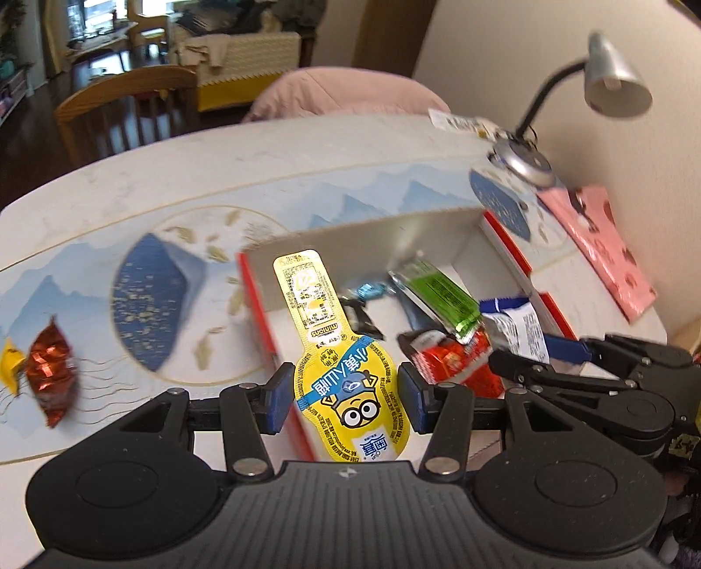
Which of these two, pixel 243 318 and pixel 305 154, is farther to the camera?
pixel 305 154

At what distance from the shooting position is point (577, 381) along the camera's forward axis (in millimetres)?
146

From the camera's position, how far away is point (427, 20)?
172.7cm

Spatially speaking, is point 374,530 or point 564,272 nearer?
point 374,530

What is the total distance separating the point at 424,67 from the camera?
1.011 metres

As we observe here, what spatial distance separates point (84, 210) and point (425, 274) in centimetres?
49.8

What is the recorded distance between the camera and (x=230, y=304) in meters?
0.344

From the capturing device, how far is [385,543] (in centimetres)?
4.1

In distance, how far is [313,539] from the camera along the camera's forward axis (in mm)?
42

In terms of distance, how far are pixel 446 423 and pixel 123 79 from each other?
102.3 centimetres

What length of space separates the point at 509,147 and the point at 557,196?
0.160m

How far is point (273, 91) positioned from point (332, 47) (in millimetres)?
1482

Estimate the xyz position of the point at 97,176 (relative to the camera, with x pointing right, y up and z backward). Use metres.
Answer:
(-0.424, 0.197, -0.412)

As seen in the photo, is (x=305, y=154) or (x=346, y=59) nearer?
(x=305, y=154)

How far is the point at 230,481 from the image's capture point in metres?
0.056

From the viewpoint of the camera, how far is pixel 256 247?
0.846 feet

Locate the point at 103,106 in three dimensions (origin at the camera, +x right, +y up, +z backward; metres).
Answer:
(-0.690, 0.525, -0.623)

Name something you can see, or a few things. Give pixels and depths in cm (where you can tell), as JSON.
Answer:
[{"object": "red-edged cardboard box", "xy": [259, 302], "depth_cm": 23.2}, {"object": "green packet", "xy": [438, 298], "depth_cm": 33.5}, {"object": "small yellow wrapper", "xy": [10, 361]}, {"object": "yellow cartoon-face snack pouch", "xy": [346, 385], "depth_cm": 14.8}, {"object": "shiny red packet", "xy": [51, 372]}]
